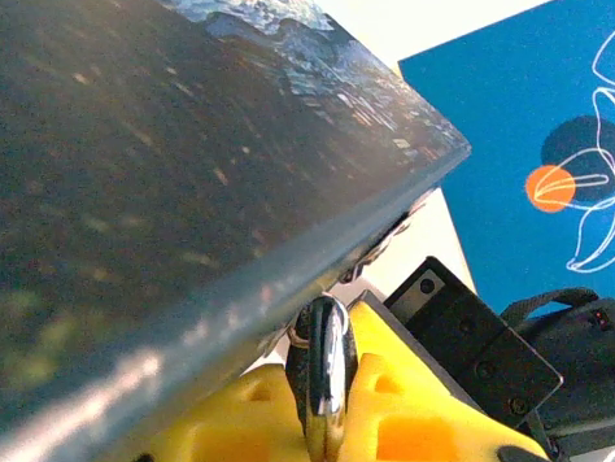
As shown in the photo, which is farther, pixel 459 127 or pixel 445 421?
pixel 459 127

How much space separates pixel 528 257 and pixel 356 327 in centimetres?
61.2

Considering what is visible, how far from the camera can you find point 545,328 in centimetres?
24.4

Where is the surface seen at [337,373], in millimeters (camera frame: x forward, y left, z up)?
(72, -4, -20)

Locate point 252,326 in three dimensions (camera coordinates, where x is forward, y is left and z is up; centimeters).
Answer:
(6.1, 0.7, -1.1)

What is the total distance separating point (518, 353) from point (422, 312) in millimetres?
39

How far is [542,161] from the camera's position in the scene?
0.655 m

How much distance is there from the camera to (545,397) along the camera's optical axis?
16.9cm

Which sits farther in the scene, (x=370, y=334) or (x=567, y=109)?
(x=567, y=109)

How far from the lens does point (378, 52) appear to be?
0.682 m

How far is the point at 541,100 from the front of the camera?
64.3 centimetres

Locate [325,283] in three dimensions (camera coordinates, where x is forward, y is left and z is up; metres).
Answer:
(0.077, -0.003, -0.008)

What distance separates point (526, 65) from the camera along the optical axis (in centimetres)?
64.0

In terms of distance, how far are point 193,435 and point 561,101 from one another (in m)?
0.690

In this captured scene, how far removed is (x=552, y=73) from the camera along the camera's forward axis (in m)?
0.634

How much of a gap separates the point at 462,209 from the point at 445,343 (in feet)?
1.734

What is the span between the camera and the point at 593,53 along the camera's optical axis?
618 mm

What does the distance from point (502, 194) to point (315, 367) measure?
661mm

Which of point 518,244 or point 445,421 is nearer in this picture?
point 445,421

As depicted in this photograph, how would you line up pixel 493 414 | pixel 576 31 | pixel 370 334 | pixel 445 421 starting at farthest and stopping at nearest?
pixel 576 31, pixel 493 414, pixel 370 334, pixel 445 421

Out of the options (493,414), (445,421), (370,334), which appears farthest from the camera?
(493,414)

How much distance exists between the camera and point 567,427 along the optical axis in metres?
0.232

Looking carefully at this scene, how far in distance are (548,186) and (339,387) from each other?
669 mm
